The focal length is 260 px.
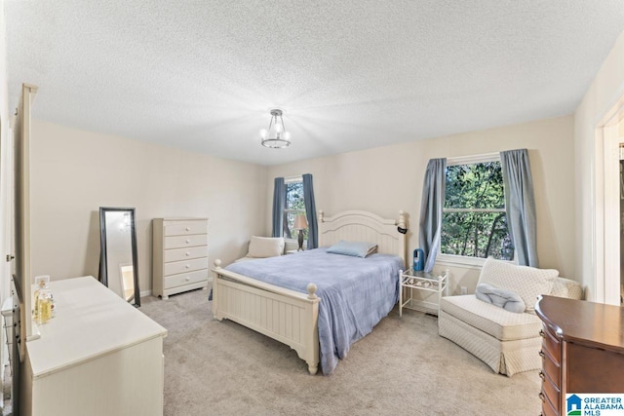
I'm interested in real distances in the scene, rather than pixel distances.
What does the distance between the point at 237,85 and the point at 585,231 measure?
326 cm

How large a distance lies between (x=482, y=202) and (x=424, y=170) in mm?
817

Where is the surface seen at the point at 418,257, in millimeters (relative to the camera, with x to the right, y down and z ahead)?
(1415, 659, 3496)

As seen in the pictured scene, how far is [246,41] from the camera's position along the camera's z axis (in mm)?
1626

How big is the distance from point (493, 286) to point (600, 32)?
7.14 feet

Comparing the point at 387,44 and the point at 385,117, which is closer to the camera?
the point at 387,44

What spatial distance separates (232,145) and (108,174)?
1.73 metres

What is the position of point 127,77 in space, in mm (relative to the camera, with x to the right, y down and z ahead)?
(-1446, -1023, 2064)

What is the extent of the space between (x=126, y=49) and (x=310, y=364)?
8.66 ft

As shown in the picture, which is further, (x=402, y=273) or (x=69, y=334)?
(x=402, y=273)

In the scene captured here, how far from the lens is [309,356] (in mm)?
2162

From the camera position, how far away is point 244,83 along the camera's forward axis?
2.13 m

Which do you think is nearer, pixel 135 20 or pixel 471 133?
pixel 135 20

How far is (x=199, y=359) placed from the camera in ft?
7.69

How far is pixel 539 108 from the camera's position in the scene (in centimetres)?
261

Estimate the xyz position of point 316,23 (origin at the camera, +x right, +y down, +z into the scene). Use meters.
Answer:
(0.02, -1.03, 1.48)

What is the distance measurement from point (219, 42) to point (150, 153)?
10.2 feet

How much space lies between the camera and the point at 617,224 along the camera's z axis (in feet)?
6.59

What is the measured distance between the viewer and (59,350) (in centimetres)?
107

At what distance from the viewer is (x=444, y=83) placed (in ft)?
6.95

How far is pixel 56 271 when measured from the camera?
10.7ft

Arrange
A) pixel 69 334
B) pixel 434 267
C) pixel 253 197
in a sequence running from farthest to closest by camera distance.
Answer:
1. pixel 253 197
2. pixel 434 267
3. pixel 69 334

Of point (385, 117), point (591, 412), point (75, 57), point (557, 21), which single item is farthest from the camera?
point (385, 117)
